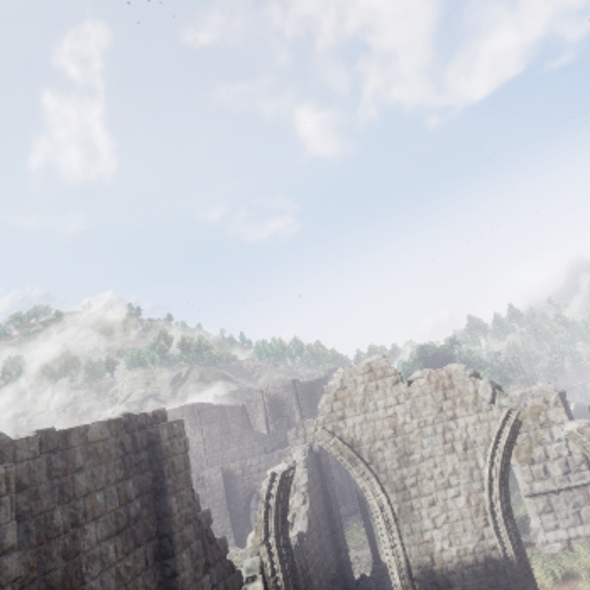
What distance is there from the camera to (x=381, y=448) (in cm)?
1554

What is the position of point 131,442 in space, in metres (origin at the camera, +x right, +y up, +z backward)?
(-3.38, -2.95, -11.86)

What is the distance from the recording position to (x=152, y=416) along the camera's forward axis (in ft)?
42.5

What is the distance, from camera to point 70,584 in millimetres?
9433

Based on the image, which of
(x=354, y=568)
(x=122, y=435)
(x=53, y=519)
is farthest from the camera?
(x=354, y=568)

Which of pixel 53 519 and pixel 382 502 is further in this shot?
pixel 382 502

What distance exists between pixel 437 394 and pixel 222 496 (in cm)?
2725

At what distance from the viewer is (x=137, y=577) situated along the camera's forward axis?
11.1m

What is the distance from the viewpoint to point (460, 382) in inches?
597

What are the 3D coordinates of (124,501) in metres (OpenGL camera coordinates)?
(-3.27, -3.87, -11.20)

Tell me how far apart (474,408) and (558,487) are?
37.4 ft

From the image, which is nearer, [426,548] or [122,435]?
[122,435]

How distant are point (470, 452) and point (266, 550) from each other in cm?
608

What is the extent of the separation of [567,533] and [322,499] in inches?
389

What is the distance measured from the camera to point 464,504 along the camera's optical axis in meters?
14.8

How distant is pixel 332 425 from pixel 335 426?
0.35 ft

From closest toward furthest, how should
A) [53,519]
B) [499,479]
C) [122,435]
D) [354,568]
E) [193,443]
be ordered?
1. [53,519]
2. [122,435]
3. [499,479]
4. [354,568]
5. [193,443]

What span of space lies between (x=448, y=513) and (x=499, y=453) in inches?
78.8

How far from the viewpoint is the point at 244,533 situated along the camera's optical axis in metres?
38.5

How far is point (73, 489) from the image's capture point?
988 centimetres

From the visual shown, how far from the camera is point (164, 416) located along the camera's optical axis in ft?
43.9

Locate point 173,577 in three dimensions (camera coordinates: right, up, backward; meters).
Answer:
(-2.42, -5.53, -11.89)
